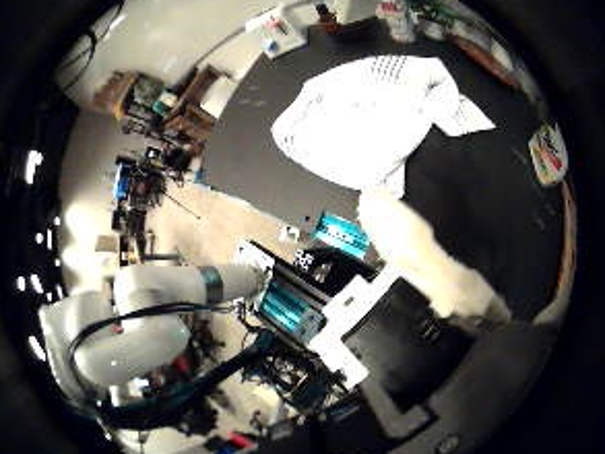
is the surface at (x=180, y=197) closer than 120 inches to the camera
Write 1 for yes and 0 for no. 1
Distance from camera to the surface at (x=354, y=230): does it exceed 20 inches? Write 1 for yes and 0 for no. 0
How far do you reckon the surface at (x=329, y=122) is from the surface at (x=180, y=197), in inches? 112.6 inches
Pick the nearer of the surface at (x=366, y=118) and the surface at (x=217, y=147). the surface at (x=366, y=118)
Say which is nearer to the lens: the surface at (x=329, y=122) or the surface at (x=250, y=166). the surface at (x=329, y=122)
